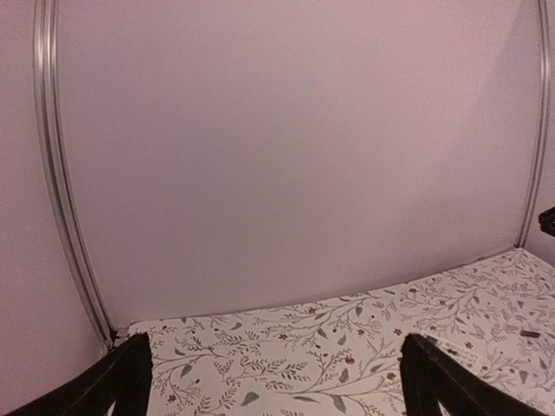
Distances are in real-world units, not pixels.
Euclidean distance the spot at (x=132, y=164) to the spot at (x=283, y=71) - 0.286 m
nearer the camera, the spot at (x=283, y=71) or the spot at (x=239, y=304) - The spot at (x=283, y=71)
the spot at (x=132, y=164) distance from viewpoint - 0.436 m
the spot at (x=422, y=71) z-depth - 0.498 m
